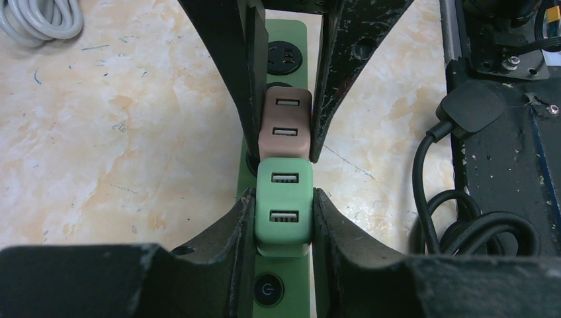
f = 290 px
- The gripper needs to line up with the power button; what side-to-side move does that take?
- 8 millimetres to the left.
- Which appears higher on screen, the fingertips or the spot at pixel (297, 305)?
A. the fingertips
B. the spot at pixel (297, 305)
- A
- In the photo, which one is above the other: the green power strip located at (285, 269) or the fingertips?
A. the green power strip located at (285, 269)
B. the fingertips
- B
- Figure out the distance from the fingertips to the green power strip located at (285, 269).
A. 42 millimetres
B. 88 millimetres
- A
